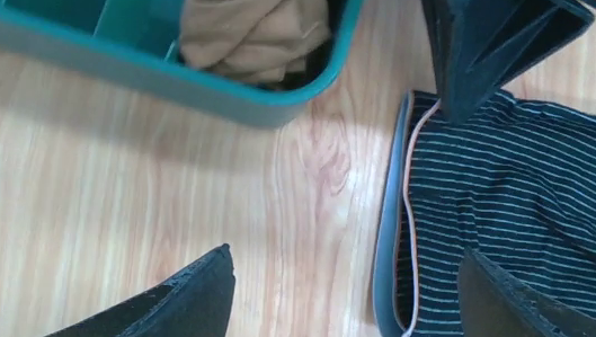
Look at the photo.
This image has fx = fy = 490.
Quick check: how far is the point at (319,212) from the point at (45,171) in centimetres? A rough figure will do. Leave out the unit. -> 14
Report the depth value at the point at (309,18). Use centimetres. A rough figure will do. Leave out the unit. -> 21
which is nearer, the point at (319,130) or the point at (312,16) -> point at (312,16)
distance camera the point at (45,171)
Use centimetres. A rough figure will do. Leave out the unit. -> 26
